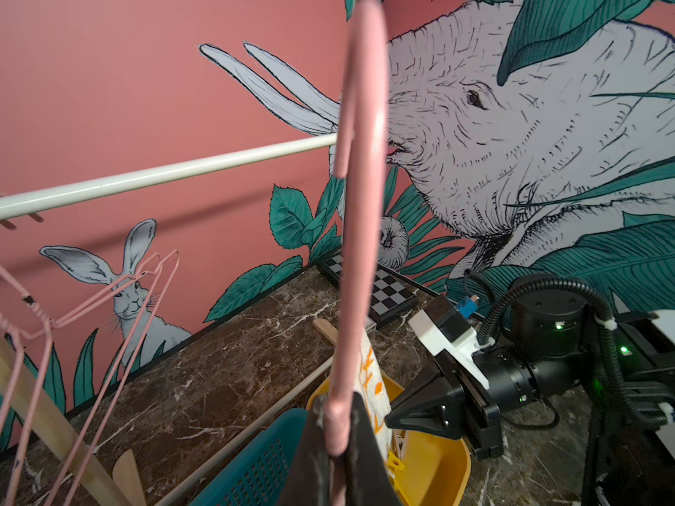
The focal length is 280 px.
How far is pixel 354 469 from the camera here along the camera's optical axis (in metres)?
0.065

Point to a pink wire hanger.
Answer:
[360, 219]

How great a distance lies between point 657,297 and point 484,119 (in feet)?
1.547

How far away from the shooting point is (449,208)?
782 mm

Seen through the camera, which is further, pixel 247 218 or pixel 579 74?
pixel 247 218

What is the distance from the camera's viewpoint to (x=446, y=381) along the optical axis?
11.77 inches

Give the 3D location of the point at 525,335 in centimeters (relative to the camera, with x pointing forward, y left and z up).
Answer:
(28.2, -18.3, -7.5)

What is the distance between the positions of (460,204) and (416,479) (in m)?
0.582

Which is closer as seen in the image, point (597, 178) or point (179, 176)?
point (179, 176)

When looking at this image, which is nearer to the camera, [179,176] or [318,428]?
[318,428]

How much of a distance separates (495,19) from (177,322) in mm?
923

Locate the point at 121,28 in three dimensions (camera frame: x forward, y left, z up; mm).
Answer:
(413, 329, 321)

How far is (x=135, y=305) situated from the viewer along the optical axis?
1.863 feet

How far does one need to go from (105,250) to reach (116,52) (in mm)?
303

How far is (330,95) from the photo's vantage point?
30.25 inches

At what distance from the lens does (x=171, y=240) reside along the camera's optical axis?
1.906ft

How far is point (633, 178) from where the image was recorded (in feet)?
1.711

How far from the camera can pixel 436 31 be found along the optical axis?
65.7 cm
